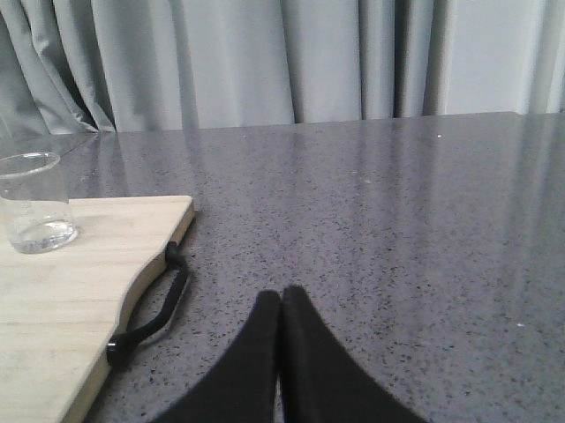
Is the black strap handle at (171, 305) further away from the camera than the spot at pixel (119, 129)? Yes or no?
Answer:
no
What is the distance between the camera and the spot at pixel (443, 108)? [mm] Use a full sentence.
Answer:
The camera's distance to the spot at pixel (443, 108) comes out to 706 millimetres.
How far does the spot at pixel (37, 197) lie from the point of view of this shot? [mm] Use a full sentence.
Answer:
The camera's distance to the spot at pixel (37, 197) comes out to 300 millimetres.
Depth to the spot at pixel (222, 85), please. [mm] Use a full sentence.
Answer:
The distance between the lens and the spot at pixel (222, 85) is 707 millimetres.
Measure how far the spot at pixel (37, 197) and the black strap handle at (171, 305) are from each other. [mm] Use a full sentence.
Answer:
The real-world distance between the spot at pixel (37, 197) and the black strap handle at (171, 305) is approximately 131 millimetres.
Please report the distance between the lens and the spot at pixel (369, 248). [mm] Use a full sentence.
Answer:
The scene depth at the spot at pixel (369, 248) is 322 millimetres.
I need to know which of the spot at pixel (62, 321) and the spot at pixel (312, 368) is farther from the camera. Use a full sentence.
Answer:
Of the spot at pixel (62, 321) and the spot at pixel (312, 368), the one farther from the camera is the spot at pixel (62, 321).
